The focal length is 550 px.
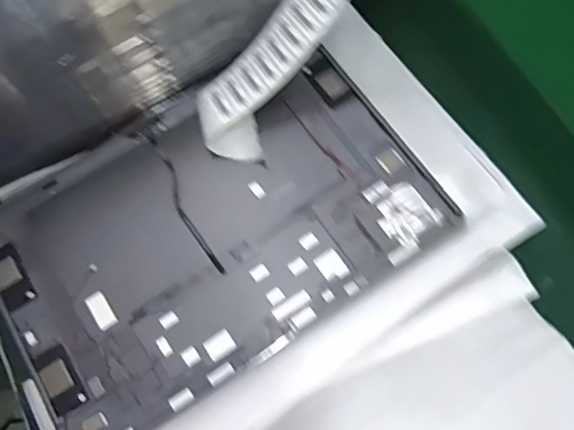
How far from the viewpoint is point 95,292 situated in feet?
1.046

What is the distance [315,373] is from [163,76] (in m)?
0.197

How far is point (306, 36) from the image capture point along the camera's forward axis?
316 millimetres

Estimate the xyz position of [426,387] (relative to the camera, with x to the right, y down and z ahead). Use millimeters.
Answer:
(80, 99, 318)

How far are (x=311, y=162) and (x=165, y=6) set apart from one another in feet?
0.406

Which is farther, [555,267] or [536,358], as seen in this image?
[555,267]

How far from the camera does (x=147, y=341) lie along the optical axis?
0.308m

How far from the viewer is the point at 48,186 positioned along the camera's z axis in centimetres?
33.8

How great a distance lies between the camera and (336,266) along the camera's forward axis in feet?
1.051

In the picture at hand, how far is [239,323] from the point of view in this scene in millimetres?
311

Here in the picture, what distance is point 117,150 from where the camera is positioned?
34.7 cm

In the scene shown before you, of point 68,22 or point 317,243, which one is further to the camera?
point 317,243

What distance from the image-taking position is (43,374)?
0.989 ft

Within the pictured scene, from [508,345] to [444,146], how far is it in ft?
0.407

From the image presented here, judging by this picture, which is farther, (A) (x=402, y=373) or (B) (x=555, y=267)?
(B) (x=555, y=267)

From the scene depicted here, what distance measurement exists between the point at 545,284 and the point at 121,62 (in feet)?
1.078

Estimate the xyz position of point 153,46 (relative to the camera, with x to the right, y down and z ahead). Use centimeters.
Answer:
(-7.6, -9.5, 30.4)

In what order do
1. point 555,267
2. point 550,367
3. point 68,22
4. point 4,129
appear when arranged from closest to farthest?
point 68,22, point 4,129, point 550,367, point 555,267

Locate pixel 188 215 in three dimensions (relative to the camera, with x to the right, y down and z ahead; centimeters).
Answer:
(-6.1, 0.0, 33.3)

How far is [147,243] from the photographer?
0.328m

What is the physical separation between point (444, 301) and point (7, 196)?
0.894ft

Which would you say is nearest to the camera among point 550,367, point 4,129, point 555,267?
point 4,129
